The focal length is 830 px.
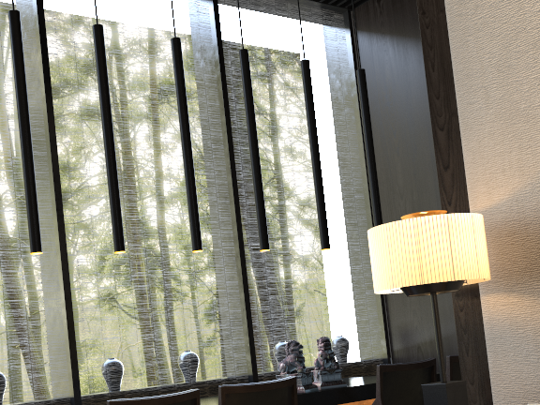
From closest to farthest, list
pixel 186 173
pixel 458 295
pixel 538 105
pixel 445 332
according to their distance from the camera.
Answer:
pixel 538 105, pixel 458 295, pixel 186 173, pixel 445 332

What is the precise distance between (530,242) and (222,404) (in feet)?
5.39

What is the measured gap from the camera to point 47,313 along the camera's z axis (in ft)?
17.8

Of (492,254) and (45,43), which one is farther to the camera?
(45,43)

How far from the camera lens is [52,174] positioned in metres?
5.62

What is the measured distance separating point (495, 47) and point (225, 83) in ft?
13.1

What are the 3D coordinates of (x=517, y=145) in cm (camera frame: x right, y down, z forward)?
(82, -18, 282)

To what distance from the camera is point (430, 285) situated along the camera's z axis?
2.64 m

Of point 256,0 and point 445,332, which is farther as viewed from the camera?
point 256,0

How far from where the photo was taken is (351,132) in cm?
759

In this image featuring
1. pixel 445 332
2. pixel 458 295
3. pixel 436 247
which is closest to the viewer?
pixel 436 247

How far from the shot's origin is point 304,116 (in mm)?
25386

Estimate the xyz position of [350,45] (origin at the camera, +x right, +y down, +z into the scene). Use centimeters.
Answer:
(72, -139, 774)

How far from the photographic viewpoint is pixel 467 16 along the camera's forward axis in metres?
3.01

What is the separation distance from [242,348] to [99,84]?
260 centimetres

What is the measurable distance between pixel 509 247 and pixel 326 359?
7.44 feet

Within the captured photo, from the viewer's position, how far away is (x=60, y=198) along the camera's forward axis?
18.4ft

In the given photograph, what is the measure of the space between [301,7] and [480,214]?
17.2 feet

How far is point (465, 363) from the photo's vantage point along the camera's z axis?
2.92m

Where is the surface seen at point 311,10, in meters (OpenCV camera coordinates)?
(0.36, -1.66, 7.58)

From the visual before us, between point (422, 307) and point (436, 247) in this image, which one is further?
point (422, 307)

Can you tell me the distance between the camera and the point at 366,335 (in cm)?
744

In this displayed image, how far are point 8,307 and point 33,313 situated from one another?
23.2 inches
